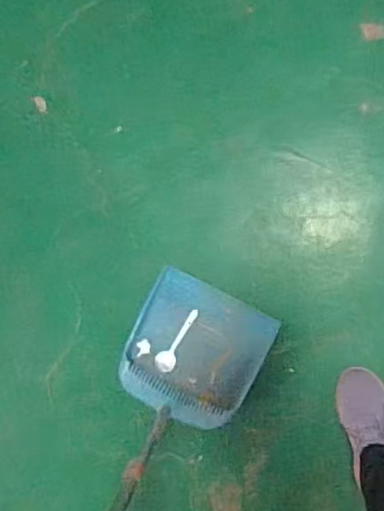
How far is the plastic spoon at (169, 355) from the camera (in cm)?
108.5
